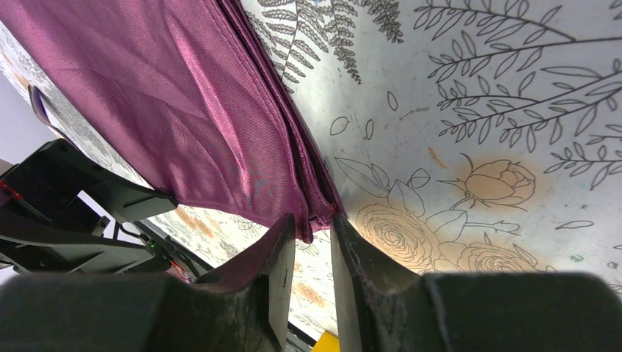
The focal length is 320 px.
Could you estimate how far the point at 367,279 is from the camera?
0.072 metres

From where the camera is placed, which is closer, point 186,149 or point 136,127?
point 186,149

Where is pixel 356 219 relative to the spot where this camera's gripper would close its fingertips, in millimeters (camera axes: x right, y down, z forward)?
(21, 1, 1)

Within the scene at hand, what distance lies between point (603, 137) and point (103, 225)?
0.385 m

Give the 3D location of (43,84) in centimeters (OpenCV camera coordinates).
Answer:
(-33.8, -11.9, 39.2)

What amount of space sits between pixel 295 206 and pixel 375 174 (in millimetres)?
55

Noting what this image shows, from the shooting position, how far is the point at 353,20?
8.9cm

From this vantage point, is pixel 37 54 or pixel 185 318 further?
pixel 37 54

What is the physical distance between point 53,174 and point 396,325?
13.68 inches

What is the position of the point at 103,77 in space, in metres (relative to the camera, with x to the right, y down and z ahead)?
(-0.155, -0.075, 0.230)

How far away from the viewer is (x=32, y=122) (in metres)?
0.623

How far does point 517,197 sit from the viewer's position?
91 mm

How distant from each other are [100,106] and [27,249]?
125 millimetres

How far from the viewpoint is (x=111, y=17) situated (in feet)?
0.563

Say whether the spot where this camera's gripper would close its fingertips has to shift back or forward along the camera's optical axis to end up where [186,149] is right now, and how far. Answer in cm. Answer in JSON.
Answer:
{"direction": "forward", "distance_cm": 7.1}

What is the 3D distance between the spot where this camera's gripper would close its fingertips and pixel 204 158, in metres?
0.102

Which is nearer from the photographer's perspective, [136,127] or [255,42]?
[255,42]

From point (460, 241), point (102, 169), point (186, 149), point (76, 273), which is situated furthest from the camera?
point (102, 169)

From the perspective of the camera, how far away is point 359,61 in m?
0.096

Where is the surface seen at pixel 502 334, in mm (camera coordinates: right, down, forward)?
(18, 15, 30)

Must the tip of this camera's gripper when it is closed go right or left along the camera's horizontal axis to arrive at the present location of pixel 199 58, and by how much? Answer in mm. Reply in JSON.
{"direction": "left", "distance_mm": 50}

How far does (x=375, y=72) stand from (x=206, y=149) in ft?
0.453

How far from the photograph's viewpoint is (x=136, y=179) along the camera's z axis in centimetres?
39.2

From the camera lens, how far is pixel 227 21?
0.379 feet

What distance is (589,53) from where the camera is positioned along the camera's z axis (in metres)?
0.062

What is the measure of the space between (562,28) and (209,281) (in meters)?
0.091

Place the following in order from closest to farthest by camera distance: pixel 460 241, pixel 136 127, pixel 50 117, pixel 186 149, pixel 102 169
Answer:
pixel 460 241, pixel 186 149, pixel 136 127, pixel 102 169, pixel 50 117
